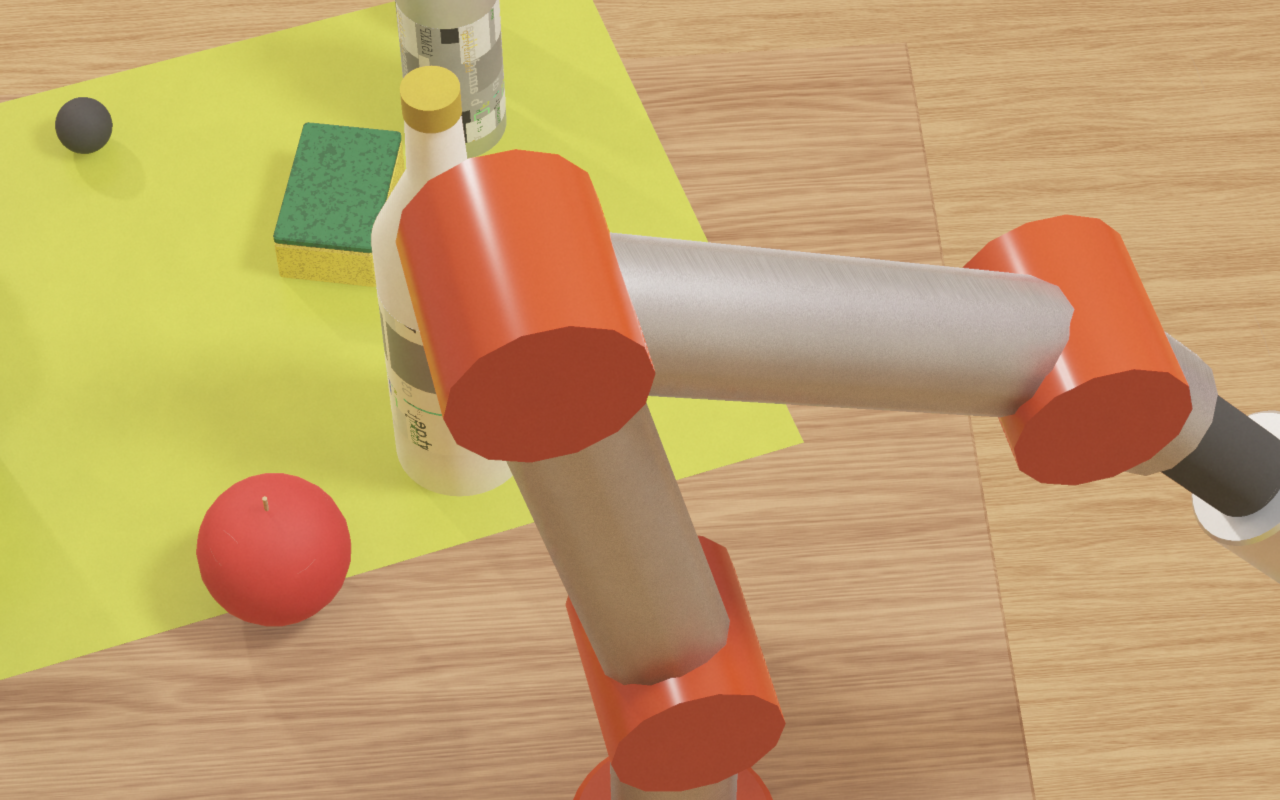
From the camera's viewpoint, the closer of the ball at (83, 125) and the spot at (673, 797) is the spot at (673, 797).
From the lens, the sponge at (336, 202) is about 181 cm away.
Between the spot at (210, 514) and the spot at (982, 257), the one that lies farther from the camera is the spot at (210, 514).
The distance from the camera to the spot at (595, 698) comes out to 142 cm.
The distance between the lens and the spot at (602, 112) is 190 cm.
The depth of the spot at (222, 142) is 189 cm.
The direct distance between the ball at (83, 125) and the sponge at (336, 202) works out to 17 cm.
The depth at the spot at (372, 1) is 321 cm.
